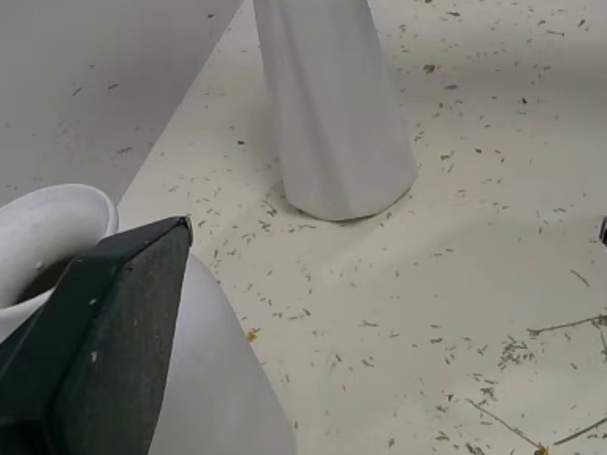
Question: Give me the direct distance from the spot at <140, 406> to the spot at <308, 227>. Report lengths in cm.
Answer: The spot at <308, 227> lies at a distance from the spot at <140, 406> of about 25.5 cm.

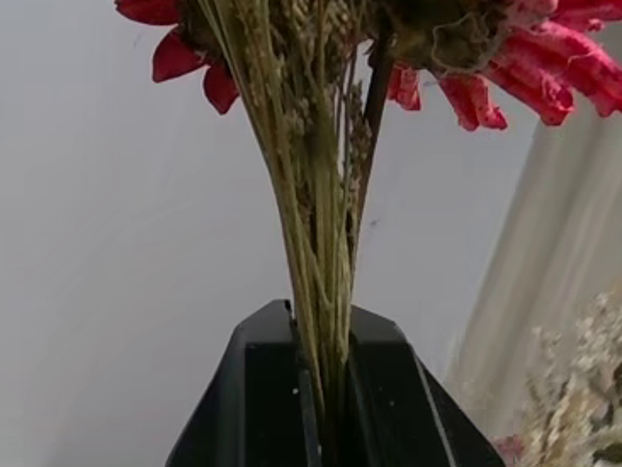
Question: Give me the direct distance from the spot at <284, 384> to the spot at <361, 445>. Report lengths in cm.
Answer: The spot at <361, 445> lies at a distance from the spot at <284, 384> of about 1.0 cm.

